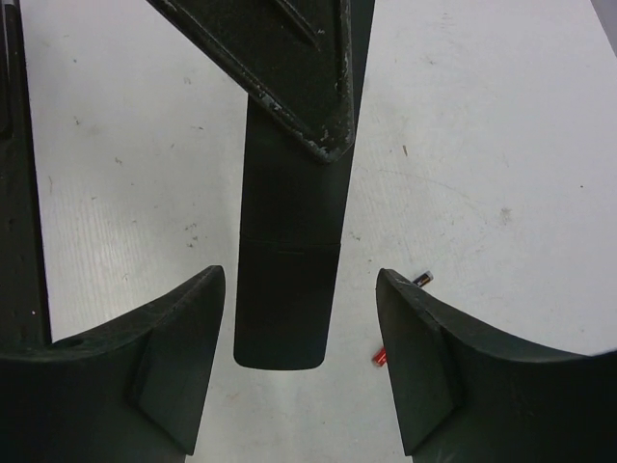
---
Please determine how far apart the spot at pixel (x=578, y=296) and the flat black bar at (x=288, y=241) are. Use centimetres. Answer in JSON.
{"answer_cm": 40.3}
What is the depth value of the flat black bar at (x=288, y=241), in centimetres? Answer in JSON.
{"answer_cm": 13.4}
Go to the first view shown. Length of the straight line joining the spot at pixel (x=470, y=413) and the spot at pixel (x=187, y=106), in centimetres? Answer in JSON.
{"answer_cm": 36.2}
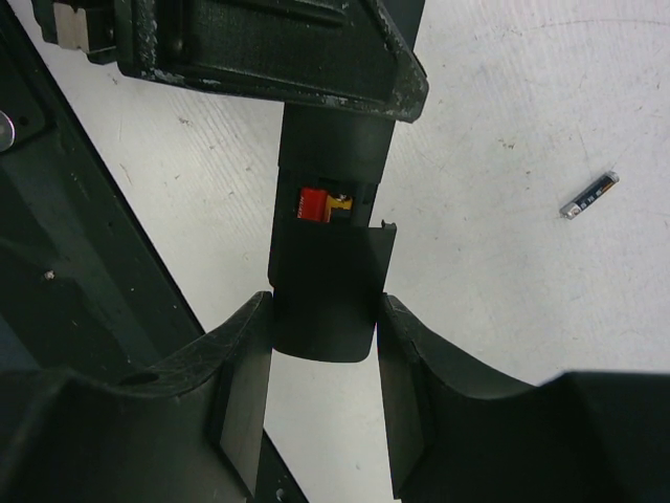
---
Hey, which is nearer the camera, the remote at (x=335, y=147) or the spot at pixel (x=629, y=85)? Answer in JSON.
{"answer": "remote at (x=335, y=147)"}
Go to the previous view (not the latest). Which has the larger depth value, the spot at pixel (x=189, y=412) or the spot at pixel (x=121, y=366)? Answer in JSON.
{"answer": "spot at pixel (x=189, y=412)"}
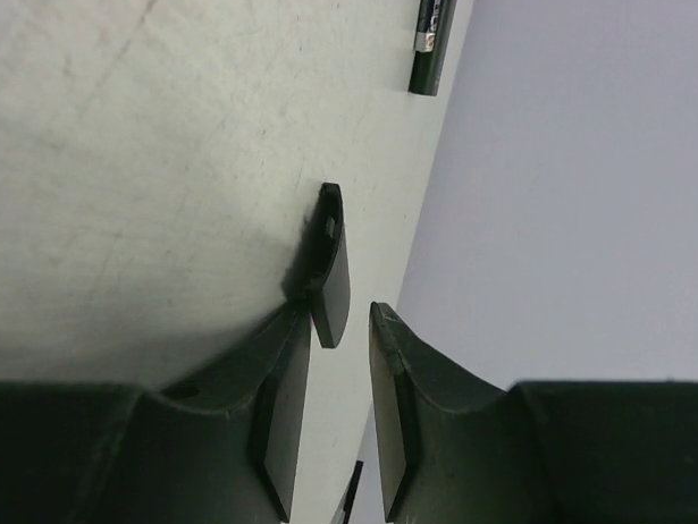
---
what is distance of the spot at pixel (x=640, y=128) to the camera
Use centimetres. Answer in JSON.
{"answer_cm": 59.1}
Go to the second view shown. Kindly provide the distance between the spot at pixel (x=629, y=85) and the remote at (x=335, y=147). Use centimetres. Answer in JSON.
{"answer_cm": 25.9}
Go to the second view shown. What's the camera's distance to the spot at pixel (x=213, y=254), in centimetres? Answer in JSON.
{"answer_cm": 31.0}
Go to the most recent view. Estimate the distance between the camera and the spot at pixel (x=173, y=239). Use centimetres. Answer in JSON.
{"answer_cm": 7.3}
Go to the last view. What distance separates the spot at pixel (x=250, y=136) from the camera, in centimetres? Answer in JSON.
{"answer_cm": 9.0}
